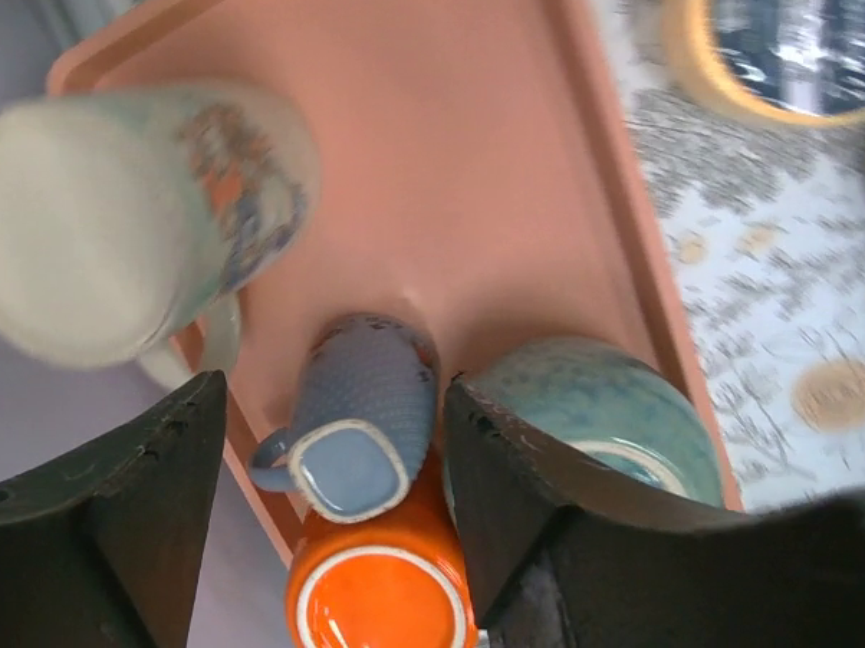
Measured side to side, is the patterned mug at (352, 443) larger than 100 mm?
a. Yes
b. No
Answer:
b. No
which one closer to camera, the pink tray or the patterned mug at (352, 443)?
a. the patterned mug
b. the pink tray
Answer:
a. the patterned mug
